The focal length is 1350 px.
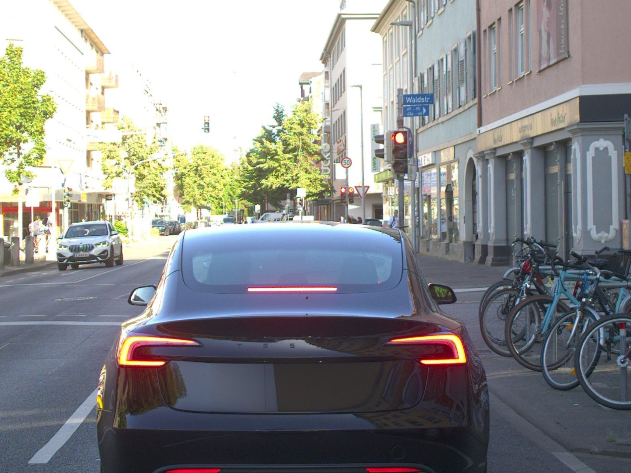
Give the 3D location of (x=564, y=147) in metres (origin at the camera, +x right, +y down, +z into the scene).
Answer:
(5.53, -1.97, 30.11)

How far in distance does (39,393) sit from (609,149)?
18.0 metres

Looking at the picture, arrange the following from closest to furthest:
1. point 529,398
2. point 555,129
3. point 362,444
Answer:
1. point 362,444
2. point 529,398
3. point 555,129

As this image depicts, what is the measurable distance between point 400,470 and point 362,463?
0.17m

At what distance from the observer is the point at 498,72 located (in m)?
39.0

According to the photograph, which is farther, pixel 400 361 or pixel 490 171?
pixel 490 171

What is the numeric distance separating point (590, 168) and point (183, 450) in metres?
22.7

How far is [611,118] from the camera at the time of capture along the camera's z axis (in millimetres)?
27184

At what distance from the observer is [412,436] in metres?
5.75

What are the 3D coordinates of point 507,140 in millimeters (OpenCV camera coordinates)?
(5227, -2597, 36844)

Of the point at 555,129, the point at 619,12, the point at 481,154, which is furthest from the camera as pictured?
the point at 481,154

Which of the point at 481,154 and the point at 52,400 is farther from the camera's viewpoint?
the point at 481,154

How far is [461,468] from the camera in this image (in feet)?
19.0

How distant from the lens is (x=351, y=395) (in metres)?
5.75

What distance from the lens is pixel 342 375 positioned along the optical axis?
5.75 m

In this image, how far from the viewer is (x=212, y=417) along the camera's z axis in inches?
227

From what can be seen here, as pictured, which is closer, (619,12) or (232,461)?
(232,461)

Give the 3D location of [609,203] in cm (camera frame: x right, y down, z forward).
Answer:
(589, -67, 2720)

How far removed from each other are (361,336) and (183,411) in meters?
0.82

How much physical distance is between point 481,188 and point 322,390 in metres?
37.7

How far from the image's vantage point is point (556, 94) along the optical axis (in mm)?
30941

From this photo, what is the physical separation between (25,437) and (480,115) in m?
33.7

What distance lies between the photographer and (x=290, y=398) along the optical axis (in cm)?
576
